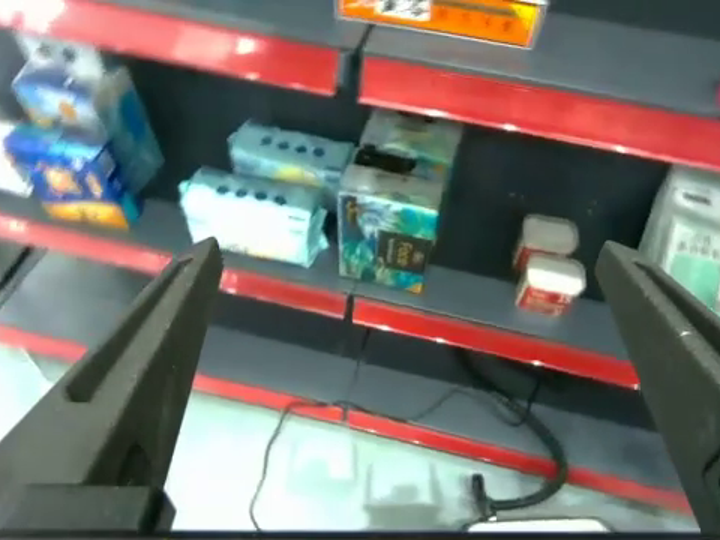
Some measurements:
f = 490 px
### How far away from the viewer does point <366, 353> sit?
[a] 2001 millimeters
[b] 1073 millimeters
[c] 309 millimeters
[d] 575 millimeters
[b]

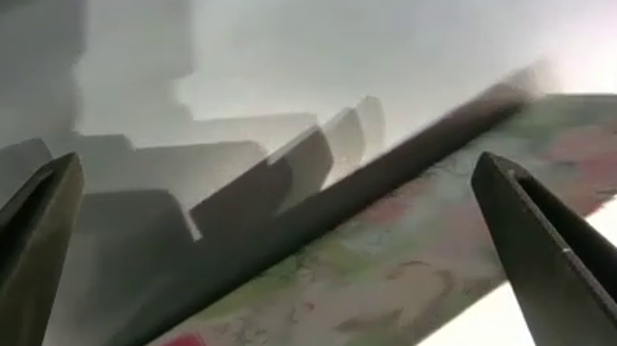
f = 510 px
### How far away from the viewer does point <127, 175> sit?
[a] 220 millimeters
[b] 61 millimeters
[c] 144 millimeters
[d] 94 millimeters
[c]

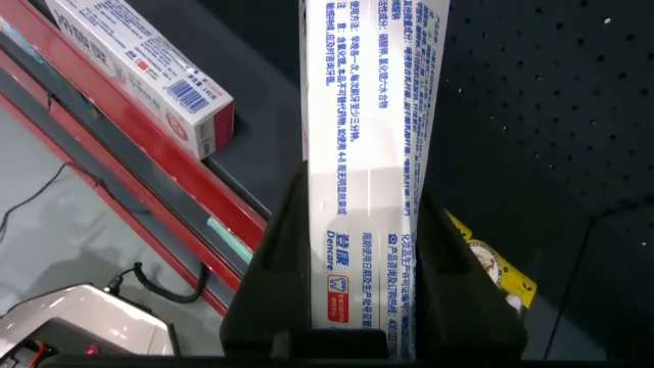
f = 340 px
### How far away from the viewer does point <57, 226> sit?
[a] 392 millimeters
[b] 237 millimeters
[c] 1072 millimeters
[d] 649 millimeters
[c]

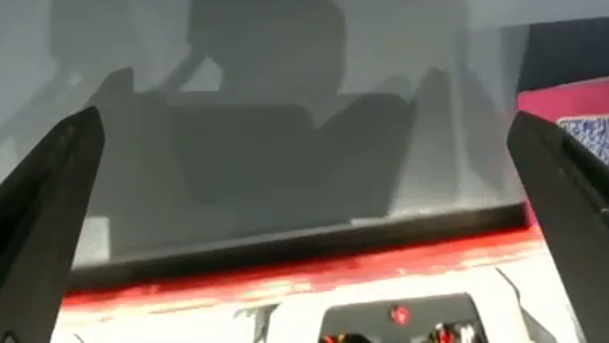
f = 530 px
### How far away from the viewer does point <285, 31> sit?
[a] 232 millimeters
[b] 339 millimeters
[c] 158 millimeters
[c]

